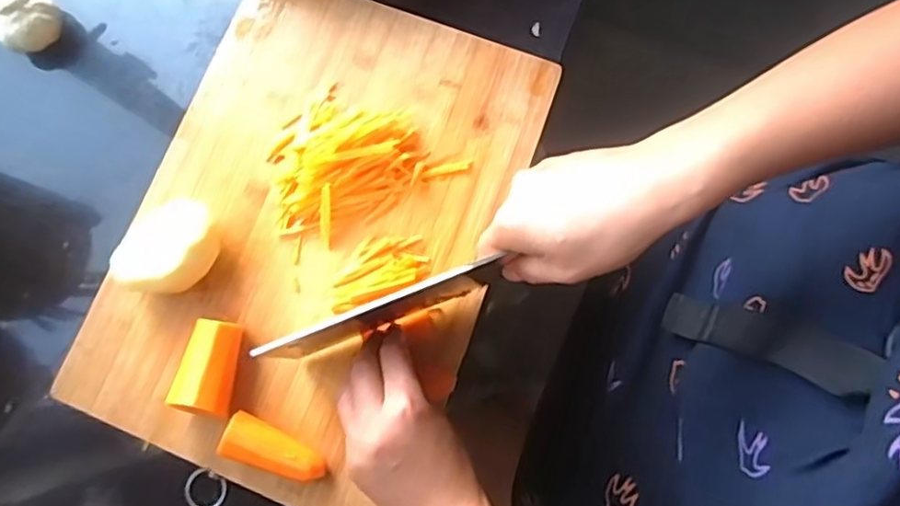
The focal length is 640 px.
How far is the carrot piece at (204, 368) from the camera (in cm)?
44.5
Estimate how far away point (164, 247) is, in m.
0.444
